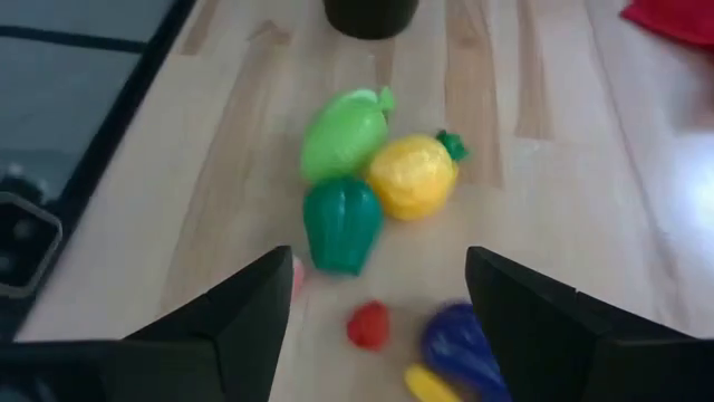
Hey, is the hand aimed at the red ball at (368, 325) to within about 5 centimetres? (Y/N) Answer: N
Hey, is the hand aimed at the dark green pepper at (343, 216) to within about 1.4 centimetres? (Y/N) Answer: N
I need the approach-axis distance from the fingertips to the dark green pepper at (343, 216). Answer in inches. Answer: 3.2 inches
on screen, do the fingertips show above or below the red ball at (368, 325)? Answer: above
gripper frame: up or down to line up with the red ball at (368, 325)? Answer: down
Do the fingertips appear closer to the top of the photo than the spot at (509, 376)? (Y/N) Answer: Y
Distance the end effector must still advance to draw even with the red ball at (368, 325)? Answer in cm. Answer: 5.8 centimetres
